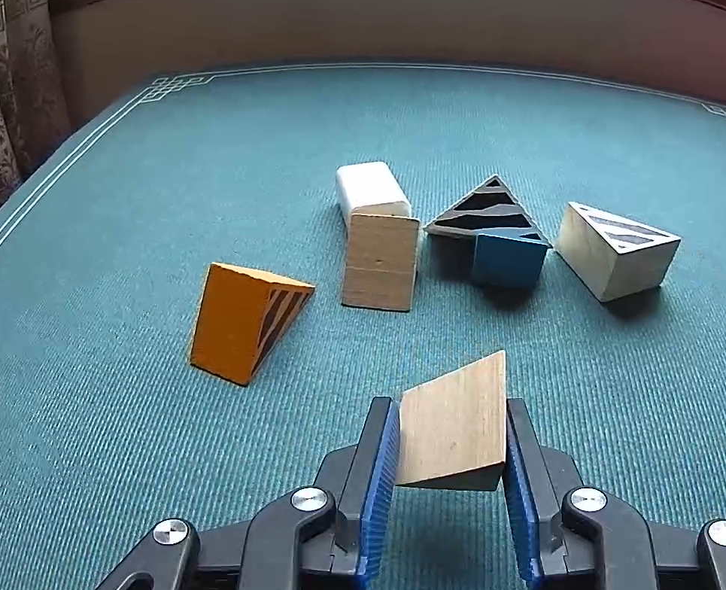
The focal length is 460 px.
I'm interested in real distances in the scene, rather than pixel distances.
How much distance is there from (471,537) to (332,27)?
522mm

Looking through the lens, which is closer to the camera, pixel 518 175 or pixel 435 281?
pixel 435 281

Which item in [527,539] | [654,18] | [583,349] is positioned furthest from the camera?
[654,18]

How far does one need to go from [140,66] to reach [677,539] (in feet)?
2.256

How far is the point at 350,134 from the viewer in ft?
1.033

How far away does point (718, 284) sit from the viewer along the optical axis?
0.187 metres

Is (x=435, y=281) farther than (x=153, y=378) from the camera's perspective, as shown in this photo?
Yes

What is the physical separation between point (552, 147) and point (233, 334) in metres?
0.251

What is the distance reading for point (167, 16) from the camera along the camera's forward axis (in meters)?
0.477

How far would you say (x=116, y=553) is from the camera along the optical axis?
120 millimetres

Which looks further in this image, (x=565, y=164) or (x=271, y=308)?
(x=565, y=164)

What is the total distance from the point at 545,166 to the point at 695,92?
1.213 ft

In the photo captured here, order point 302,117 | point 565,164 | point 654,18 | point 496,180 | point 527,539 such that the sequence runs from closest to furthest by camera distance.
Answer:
point 527,539 < point 496,180 < point 565,164 < point 302,117 < point 654,18

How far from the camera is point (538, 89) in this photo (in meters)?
0.379

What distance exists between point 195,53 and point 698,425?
620mm

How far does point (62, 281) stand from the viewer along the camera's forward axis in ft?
0.722

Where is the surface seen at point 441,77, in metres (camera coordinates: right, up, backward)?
(0.069, 0.207, -0.401)

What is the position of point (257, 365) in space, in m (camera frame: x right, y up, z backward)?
(-0.040, -0.026, -0.171)

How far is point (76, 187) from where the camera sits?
296 mm

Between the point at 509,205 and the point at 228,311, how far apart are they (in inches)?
4.89

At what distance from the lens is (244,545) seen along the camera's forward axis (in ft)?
0.225

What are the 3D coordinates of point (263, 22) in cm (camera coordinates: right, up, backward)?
(-13.1, 32.0, -47.6)

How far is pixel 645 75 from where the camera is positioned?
17.12 inches
